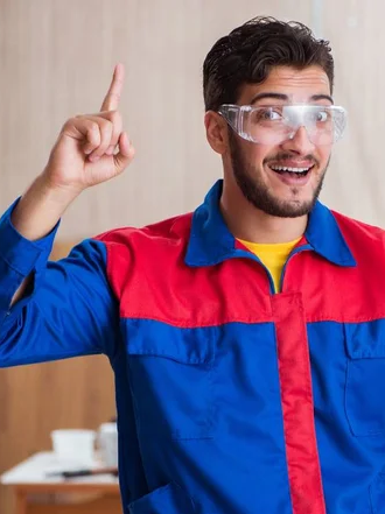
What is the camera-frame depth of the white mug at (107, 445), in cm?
397.7
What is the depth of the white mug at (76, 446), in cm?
433.6
